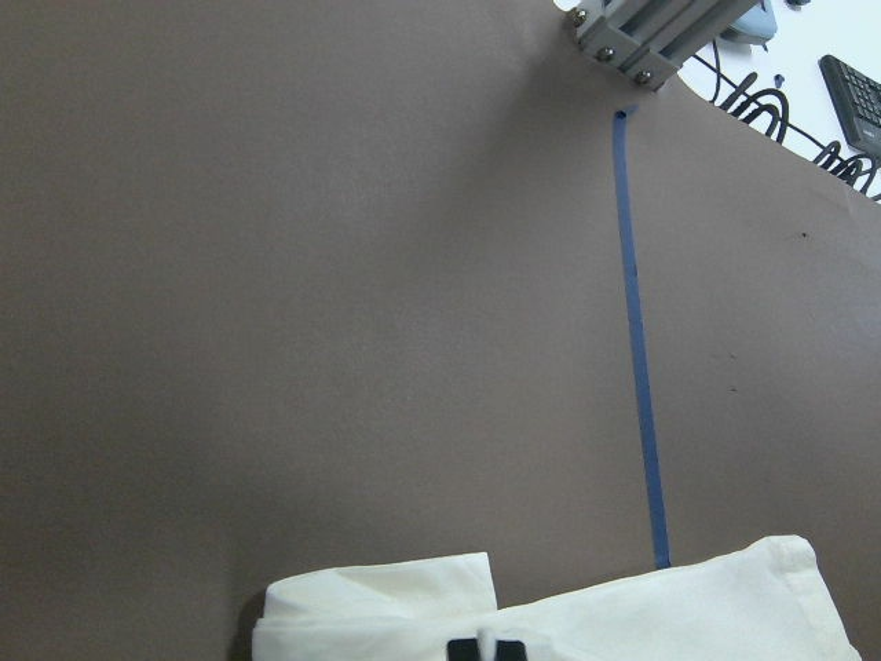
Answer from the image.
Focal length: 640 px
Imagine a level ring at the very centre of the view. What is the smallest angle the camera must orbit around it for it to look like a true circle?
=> approximately 37 deg
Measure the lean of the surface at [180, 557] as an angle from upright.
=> approximately 90 deg
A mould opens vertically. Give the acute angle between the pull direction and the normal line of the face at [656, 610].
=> approximately 1 deg
